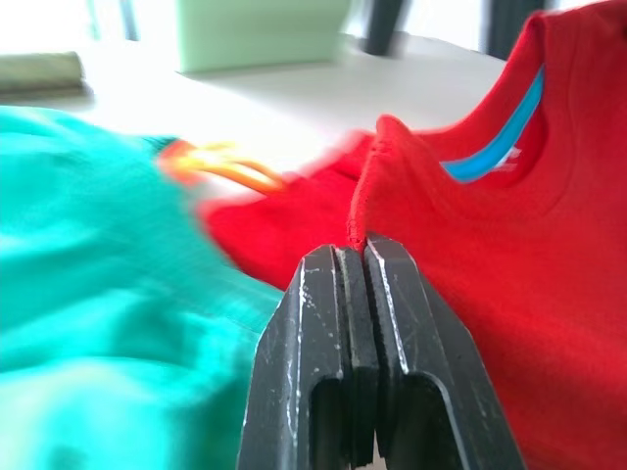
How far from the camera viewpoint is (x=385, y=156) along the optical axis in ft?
0.42

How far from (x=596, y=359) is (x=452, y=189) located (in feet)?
0.25

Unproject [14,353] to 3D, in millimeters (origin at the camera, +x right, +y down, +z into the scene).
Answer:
(-73, 29, 92)

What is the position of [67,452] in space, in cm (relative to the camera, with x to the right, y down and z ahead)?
(-4.7, 4.2, 7.2)

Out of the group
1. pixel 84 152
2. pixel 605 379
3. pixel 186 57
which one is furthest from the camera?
pixel 186 57

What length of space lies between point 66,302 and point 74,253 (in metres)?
0.02

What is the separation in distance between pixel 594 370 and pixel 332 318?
0.09 m

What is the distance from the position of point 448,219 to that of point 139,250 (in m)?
0.11

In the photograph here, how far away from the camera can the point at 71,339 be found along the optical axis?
9.6cm

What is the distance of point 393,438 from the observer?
6.0 cm

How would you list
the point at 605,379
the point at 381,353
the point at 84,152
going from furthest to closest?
1. the point at 84,152
2. the point at 605,379
3. the point at 381,353

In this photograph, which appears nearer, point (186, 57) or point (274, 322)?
point (274, 322)

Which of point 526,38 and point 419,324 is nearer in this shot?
point 419,324

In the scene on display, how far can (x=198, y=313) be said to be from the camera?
10.4cm

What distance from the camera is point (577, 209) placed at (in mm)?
184

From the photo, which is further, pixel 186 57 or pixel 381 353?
pixel 186 57

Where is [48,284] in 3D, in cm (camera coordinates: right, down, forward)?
(-7.4, 1.4, 10.5)

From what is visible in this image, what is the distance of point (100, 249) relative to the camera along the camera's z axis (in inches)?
4.58

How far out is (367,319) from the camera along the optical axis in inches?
2.61

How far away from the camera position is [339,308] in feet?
0.21

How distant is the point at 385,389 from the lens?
58mm

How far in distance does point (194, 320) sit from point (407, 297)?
0.06 metres

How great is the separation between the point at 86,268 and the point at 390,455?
9.6 cm
